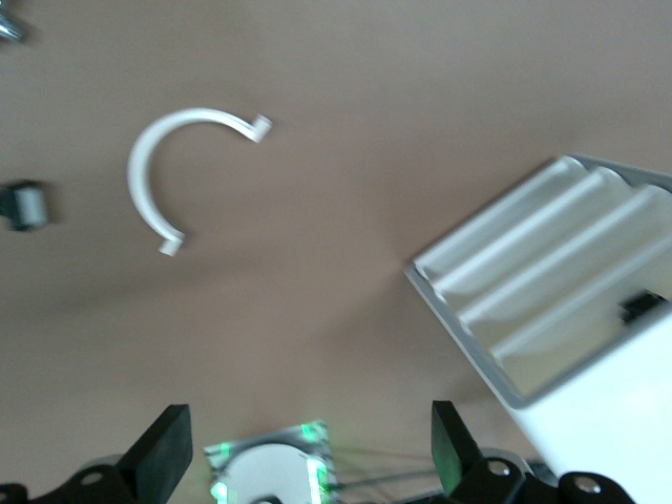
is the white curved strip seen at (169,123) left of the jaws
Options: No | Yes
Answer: Yes
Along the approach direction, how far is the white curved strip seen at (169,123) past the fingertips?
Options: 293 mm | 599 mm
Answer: 293 mm
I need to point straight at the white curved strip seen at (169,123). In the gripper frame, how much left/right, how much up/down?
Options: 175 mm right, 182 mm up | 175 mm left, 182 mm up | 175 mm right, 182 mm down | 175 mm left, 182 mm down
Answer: 175 mm left, 182 mm up
